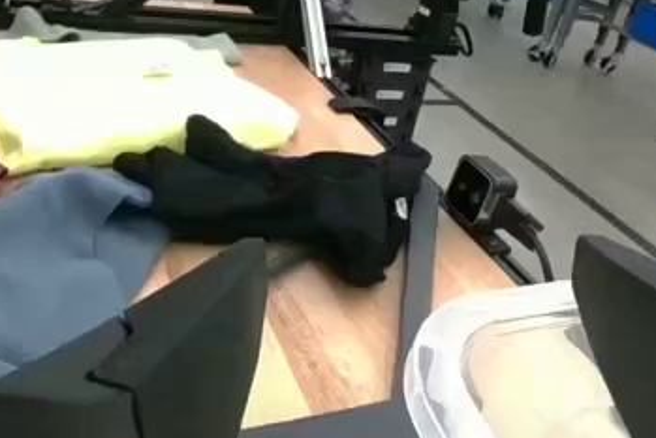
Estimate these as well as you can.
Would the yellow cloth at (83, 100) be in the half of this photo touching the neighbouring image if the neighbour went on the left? Yes.
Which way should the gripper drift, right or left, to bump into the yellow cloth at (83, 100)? Left.
